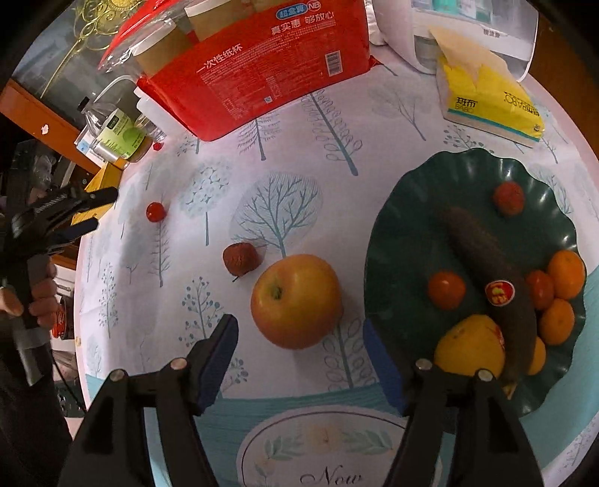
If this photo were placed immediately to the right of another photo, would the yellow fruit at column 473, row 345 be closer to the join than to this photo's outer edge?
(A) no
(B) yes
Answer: A
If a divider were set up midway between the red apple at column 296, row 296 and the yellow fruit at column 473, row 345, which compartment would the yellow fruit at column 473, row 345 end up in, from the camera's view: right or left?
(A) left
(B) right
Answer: B
